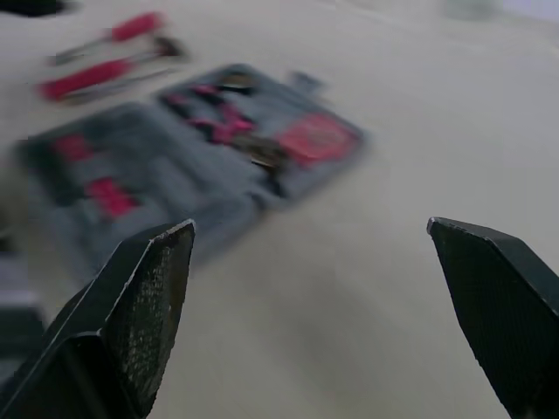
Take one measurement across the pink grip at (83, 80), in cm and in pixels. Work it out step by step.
True span: about 10.4 cm
Edge pixels: (44, 94), (131, 64)
Span in pixels = sqrt((131 - 44)^2 + (94 - 64)^2) = 92 px
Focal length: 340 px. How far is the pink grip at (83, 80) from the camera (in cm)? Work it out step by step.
Distance = focal length * true span / span in pixels = 340 * 10.4 / 92 = 38.4 cm
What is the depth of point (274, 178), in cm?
26.9
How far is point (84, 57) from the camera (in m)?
0.441
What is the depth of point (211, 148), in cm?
29.2
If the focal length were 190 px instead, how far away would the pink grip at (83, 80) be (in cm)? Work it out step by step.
Distance = focal length * true span / span in pixels = 190 * 10.4 / 92 = 21.5 cm
